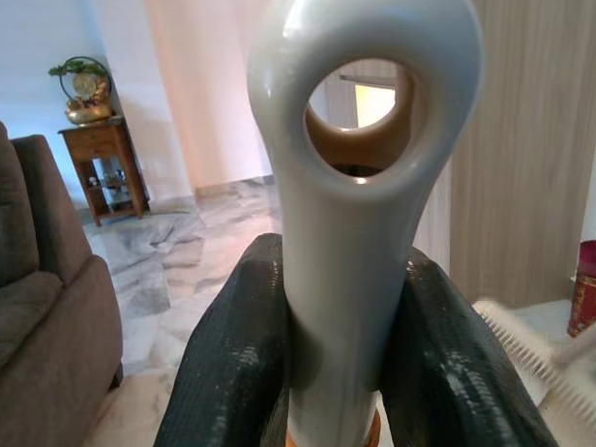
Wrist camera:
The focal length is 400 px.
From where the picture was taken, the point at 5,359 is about 0.767 m away.
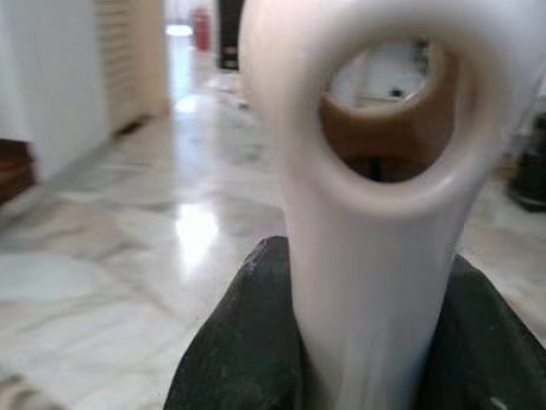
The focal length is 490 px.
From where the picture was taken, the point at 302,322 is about 0.065 m away.
